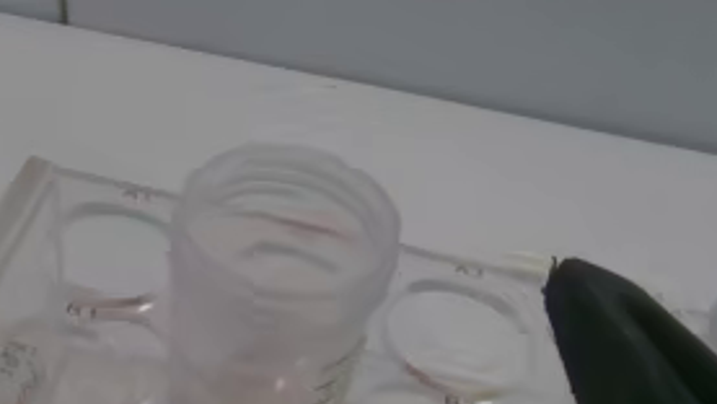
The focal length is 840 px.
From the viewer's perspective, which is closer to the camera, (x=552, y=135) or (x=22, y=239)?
(x=22, y=239)

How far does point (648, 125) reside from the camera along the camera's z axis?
378 millimetres

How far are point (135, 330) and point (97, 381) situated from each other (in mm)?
27

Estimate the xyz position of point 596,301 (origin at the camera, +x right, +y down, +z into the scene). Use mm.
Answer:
(30, 13, 117)

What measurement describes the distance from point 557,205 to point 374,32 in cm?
10.0

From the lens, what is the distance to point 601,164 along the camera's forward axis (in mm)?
363

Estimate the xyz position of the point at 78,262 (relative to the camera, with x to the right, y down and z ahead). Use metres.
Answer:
(-0.092, 0.019, 0.267)

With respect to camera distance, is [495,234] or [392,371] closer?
[392,371]

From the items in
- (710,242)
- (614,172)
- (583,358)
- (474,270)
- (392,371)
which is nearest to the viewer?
(583,358)

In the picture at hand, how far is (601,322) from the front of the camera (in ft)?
0.38

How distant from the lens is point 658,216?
1.127ft

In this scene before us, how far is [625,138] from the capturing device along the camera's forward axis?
1.249ft

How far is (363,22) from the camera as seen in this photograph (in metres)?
0.36

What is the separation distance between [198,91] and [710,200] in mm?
202

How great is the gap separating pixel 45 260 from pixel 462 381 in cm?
13.7

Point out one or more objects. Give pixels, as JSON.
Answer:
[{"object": "clear rack", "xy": [22, 366]}]

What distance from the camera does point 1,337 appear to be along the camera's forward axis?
9.27 inches

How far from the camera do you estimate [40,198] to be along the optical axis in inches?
11.27
